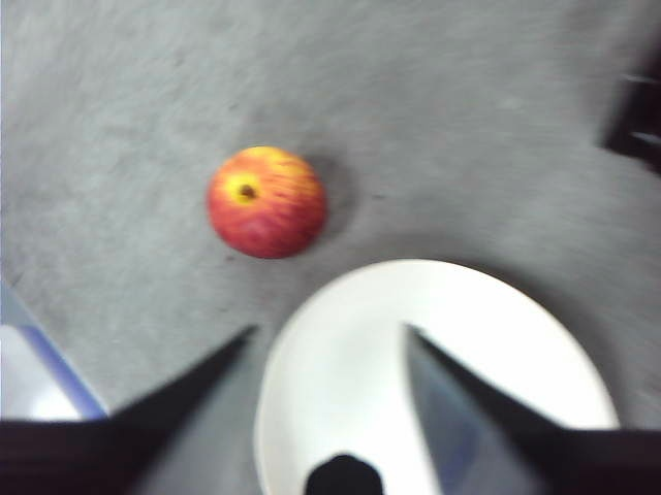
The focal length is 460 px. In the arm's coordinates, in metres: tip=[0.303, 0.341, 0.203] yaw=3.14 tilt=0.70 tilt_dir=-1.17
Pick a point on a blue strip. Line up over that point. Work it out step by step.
Blue strip: pixel (76, 391)
Where the gripper would land: (427, 367)
Error right in the image ≈ -0.274 m
Error up in the image ≈ -0.020 m
Image right, in the arm's axes = (cos(yaw), sin(yaw)) = (cos(3.14), sin(3.14)) = (-1.000, 0.002)
Image up, in the arm's axes = (-sin(yaw), cos(yaw)) = (-0.002, -1.000)
Move = error right × image right + error up × image up = -0.274 × (-1.000, 0.002) + (-0.020) × (-0.002, -1.000) = (0.274, 0.019) m
Target = tip + move = (0.303, 0.341) + (0.274, 0.019) = (0.577, 0.360) m
Distance to move = √(0.274² + 0.019²) = 0.275 m
Already lined up (within 0.02 m)? 0.275 ≥ 0.02, so no
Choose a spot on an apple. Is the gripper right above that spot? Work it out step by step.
Apple: pixel (264, 195)
Where the gripper would land: (427, 367)
Error right in the image ≈ -0.081 m
Error up in the image ≈ 0.096 m
Image right, in the arm's axes = (cos(yaw), sin(yaw)) = (cos(3.14), sin(3.14)) = (-1.000, 0.002)
Image up, in the arm's axes = (-sin(yaw), cos(yaw)) = (-0.002, -1.000)
Move = error right × image right + error up × image up = -0.081 × (-1.000, 0.002) + 0.096 × (-0.002, -1.000) = (0.081, -0.096) m
Target = tip + move = (0.303, 0.341) + (0.081, -0.096) = (0.384, 0.245) m
Distance to move = √(0.081² + (-0.096)²) = 0.126 m
Lined up (within 0.02 m)? 0.126 ≥ 0.02, so no
